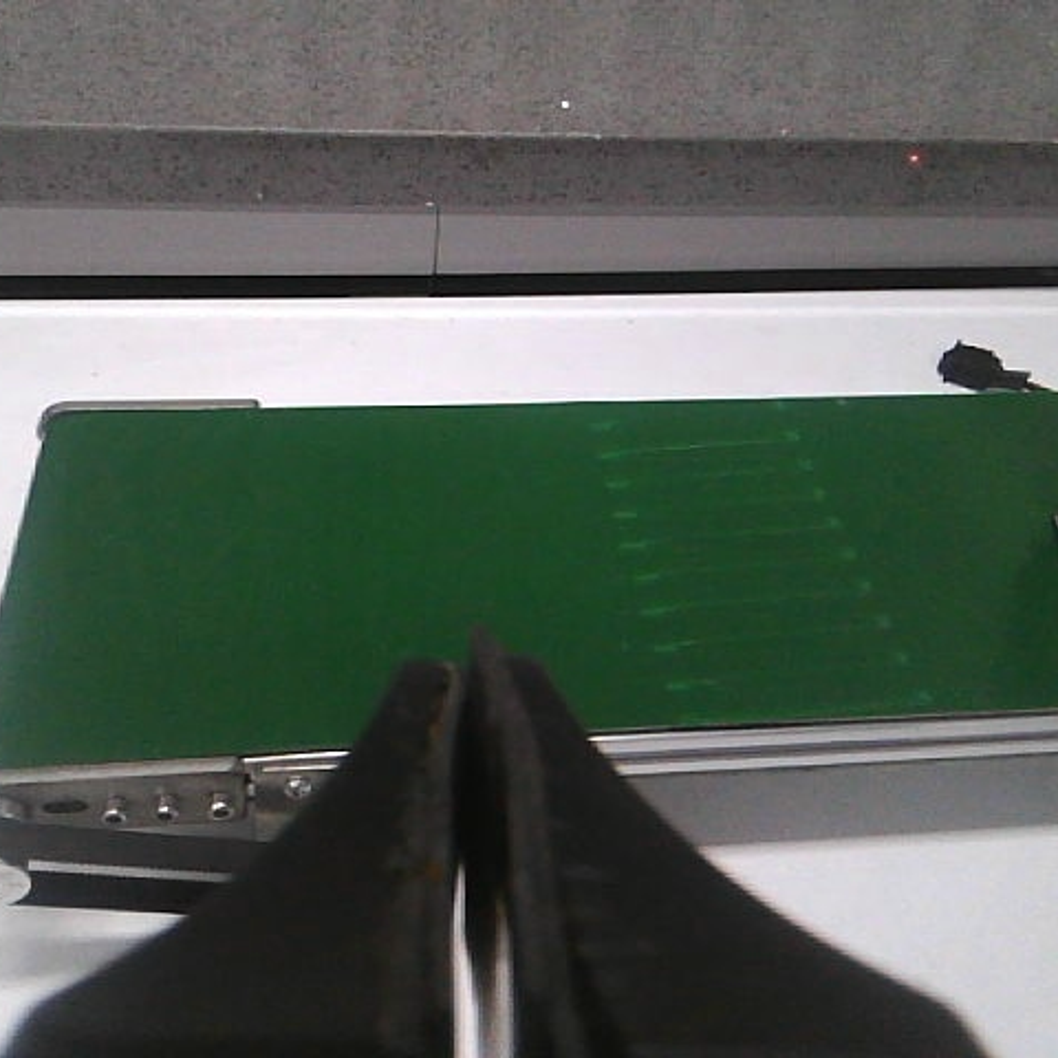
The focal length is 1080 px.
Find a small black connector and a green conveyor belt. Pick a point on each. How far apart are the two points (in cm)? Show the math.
Small black connector: at (968, 364), depth: about 56.0 cm
Green conveyor belt: at (228, 574), depth: about 35.5 cm
Difference in the image plane: about 34.7 cm
Depth difference = 56.0 - 35.5 = 20.5 cm
Total distance = sqrt(difference in the image plane^2 + depth difference^2) = sqrt(34.7^2 + 20.5^2) = 40.3 cm
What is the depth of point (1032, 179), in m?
0.572
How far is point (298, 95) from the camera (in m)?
0.537
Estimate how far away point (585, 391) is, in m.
0.541
